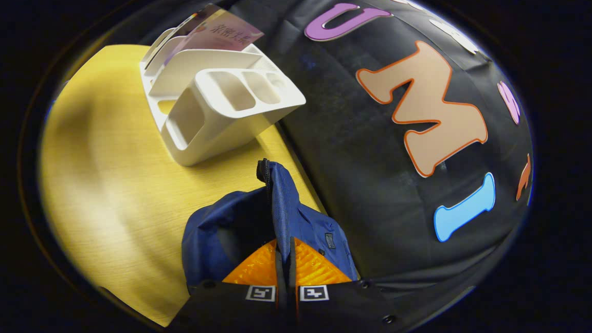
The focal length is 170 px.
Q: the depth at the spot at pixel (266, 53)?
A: 45.1 centimeters
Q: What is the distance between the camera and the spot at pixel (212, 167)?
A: 27.3 centimeters
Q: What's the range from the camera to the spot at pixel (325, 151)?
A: 51.1 centimeters
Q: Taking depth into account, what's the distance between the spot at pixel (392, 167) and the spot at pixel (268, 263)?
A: 43.2 centimeters
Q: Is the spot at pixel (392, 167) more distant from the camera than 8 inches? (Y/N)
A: Y
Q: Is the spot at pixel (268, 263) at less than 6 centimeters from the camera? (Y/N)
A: N
